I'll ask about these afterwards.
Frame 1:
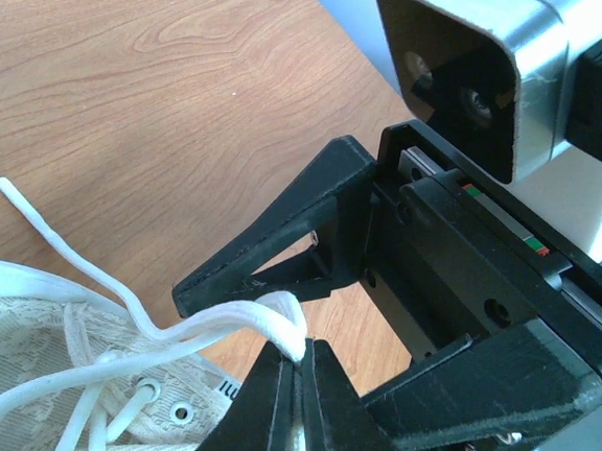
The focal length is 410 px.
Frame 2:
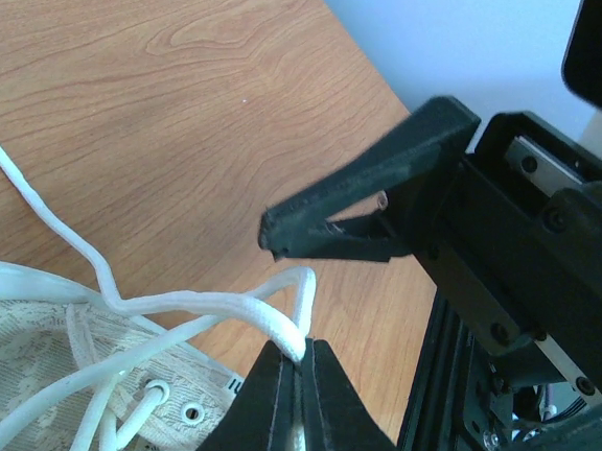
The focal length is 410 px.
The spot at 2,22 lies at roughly 22 centimeters from the camera.
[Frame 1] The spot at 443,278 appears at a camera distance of 12 centimeters.
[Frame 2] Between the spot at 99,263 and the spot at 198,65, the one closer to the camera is the spot at 99,263.
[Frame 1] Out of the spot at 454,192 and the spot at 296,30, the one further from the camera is the spot at 296,30.
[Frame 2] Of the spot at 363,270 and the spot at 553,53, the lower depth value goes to the spot at 363,270.
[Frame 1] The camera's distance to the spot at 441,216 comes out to 11 centimeters.
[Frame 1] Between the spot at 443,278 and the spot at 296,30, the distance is 41 centimeters.
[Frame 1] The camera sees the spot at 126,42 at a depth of 28 centimeters.
